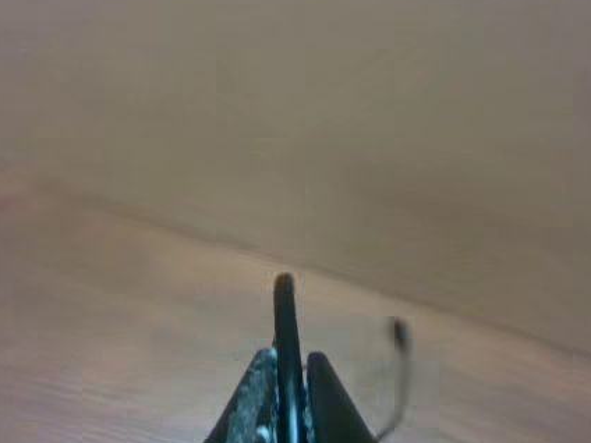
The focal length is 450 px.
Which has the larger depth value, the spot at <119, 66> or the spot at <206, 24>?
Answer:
spot at <119, 66>
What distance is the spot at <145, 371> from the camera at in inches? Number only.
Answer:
23.1
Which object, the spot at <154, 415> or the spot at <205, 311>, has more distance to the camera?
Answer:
spot at <205, 311>
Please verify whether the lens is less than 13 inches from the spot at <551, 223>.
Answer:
no
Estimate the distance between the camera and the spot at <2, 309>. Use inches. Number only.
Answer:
24.7
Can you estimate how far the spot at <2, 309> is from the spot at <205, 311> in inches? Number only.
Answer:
10.9
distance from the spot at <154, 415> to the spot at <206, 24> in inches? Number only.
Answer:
17.9
